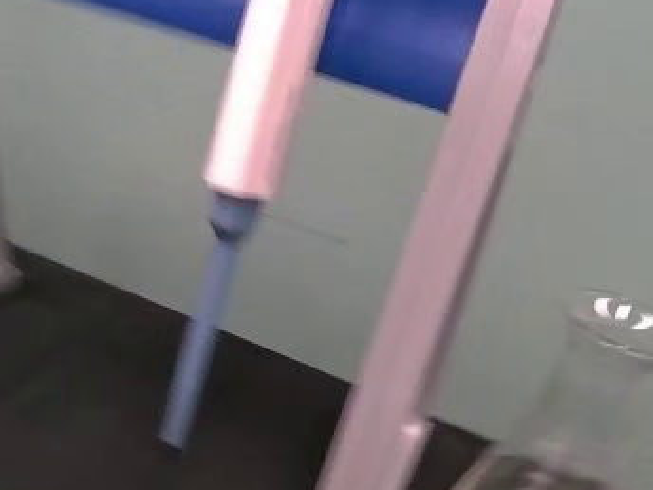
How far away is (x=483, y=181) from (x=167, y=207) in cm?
59.5

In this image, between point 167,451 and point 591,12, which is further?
point 591,12

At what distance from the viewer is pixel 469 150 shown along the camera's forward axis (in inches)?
9.81

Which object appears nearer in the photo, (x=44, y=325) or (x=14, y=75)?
(x=44, y=325)

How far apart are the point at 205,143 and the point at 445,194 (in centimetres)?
53.7

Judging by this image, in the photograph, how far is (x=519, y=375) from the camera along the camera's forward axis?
696mm

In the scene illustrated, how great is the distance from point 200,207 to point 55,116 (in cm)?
19.3

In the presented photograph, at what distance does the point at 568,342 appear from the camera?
10.51 inches

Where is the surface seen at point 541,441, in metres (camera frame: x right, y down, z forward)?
(0.080, 0.073, 0.273)

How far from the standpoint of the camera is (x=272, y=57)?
23.9 cm

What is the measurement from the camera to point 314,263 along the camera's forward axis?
2.474ft

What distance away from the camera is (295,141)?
28.40 inches

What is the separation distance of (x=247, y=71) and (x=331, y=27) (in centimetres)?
4.1

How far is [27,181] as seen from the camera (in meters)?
0.860

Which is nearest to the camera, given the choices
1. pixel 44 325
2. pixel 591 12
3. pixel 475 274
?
pixel 44 325

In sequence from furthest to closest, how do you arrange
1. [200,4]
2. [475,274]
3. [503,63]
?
[475,274], [200,4], [503,63]

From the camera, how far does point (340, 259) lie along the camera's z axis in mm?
741

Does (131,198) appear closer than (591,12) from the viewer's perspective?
No

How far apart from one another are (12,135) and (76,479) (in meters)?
0.606

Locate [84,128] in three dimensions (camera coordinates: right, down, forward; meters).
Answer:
(-0.260, -0.125, 0.807)

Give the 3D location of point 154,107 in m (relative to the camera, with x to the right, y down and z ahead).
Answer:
(-0.175, -0.139, 0.767)

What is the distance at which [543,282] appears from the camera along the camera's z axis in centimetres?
66.4

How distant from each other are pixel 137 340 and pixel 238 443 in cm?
10.6
